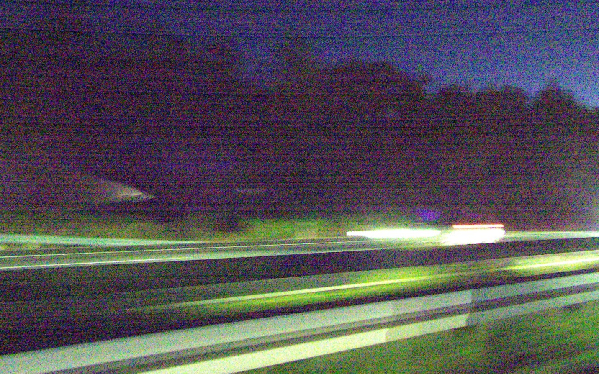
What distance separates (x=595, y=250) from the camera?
8928 millimetres

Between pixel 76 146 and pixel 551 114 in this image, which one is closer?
pixel 76 146

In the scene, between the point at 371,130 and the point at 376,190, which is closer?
the point at 376,190

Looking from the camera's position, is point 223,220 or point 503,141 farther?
point 503,141

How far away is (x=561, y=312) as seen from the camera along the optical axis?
516cm

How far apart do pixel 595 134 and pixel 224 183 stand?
54.2 m

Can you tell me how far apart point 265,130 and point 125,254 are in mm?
15388

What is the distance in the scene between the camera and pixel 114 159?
2864 centimetres

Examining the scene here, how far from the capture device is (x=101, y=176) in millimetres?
24337

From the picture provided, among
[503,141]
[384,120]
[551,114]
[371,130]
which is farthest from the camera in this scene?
[551,114]

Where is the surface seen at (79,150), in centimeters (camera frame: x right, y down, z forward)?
(-1271, -199, 2421)

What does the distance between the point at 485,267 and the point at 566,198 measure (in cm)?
5050

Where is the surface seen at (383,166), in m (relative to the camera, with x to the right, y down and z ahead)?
(7.05, -1.66, 34.42)

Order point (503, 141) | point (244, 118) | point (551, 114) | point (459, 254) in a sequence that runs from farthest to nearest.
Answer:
point (551, 114), point (503, 141), point (244, 118), point (459, 254)

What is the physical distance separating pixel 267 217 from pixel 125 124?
35.8 ft

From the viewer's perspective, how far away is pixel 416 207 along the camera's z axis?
35.3m

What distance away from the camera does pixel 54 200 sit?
23.7 metres

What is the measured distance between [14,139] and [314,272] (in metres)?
23.1

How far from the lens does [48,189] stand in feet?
79.1

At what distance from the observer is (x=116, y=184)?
85.3ft

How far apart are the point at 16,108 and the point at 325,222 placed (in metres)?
19.5

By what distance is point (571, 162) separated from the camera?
48580mm

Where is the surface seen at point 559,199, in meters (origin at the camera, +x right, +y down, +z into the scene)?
(29.91, 1.38, 46.89)
